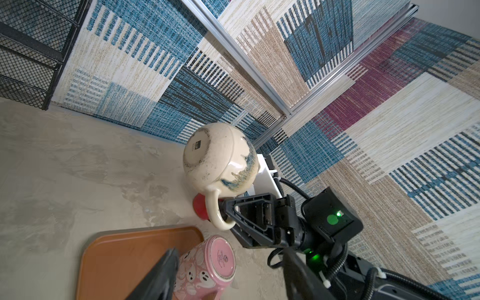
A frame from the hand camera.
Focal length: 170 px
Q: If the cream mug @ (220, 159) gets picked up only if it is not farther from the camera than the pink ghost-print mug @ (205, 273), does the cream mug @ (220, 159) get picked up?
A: Yes.
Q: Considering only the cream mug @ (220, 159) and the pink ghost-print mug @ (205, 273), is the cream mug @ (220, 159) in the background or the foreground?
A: The foreground.
